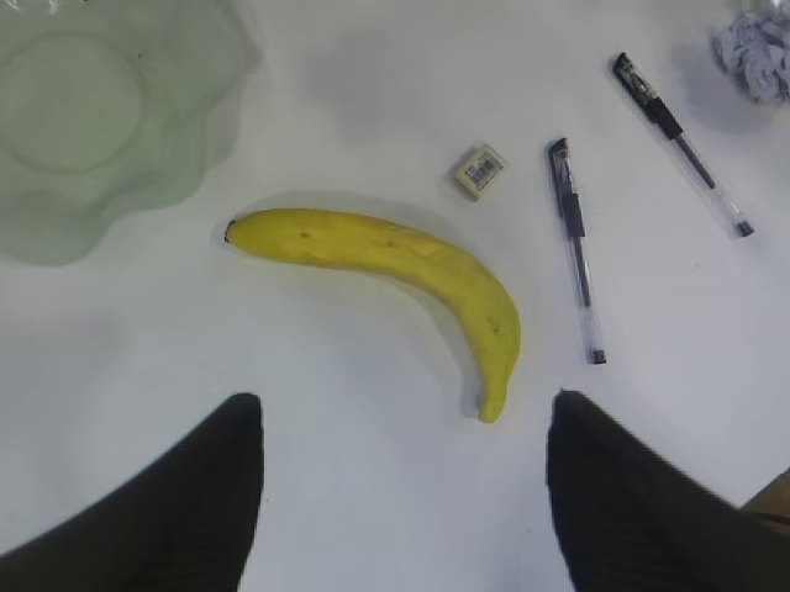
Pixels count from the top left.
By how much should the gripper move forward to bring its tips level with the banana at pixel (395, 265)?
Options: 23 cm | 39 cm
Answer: 23 cm
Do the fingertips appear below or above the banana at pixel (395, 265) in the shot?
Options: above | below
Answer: below
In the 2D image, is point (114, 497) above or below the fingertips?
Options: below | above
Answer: below
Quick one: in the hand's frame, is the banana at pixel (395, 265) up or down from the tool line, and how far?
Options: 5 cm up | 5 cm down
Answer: 5 cm down
